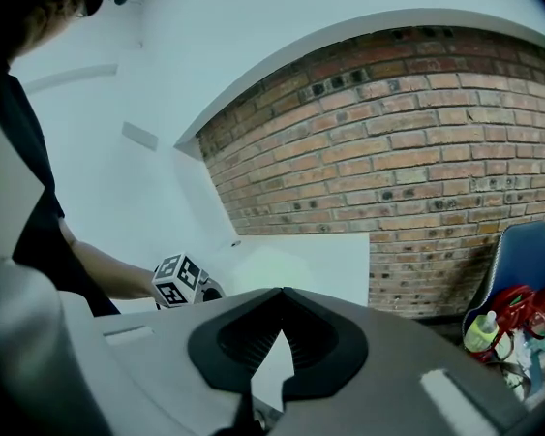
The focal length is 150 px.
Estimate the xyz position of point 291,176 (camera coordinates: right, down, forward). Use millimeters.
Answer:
(79, -172, 589)

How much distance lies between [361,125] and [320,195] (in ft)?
0.97

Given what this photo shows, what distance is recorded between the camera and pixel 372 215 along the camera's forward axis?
48.3 centimetres

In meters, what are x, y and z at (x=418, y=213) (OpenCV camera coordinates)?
(0.522, -0.015, 0.379)

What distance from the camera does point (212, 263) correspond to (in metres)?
0.77

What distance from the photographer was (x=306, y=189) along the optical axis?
583mm

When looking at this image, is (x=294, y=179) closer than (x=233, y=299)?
No

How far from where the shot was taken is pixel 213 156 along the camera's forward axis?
0.77 metres

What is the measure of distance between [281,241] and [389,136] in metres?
0.63

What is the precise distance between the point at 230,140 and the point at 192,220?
510 millimetres

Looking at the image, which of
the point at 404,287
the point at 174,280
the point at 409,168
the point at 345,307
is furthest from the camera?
the point at 404,287

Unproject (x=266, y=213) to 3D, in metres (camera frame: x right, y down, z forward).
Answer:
(-0.031, -0.023, 0.761)

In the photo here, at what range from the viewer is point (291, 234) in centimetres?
73.9

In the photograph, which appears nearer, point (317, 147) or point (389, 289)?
point (317, 147)

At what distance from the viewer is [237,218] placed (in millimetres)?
909

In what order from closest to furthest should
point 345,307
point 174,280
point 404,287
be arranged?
1. point 345,307
2. point 174,280
3. point 404,287

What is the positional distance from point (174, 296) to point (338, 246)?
53.0cm

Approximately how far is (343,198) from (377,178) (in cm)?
14.4

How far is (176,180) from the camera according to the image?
0.73m

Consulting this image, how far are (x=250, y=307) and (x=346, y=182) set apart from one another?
0.53 metres

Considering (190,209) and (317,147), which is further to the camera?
(190,209)

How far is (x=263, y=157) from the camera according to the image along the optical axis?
2.018 feet

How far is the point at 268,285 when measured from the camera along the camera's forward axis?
1.593ft
